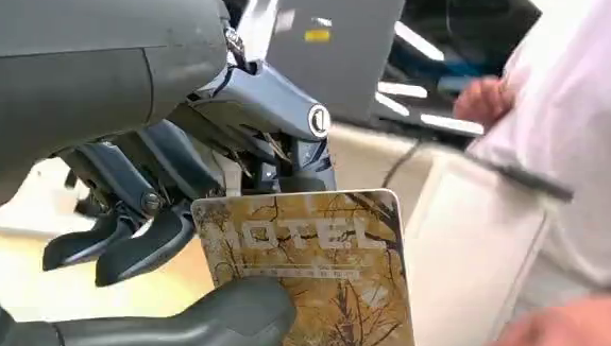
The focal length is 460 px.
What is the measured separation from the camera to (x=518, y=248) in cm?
52.1

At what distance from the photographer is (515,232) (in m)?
0.510

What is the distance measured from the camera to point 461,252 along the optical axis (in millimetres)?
480

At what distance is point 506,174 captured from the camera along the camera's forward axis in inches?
18.77
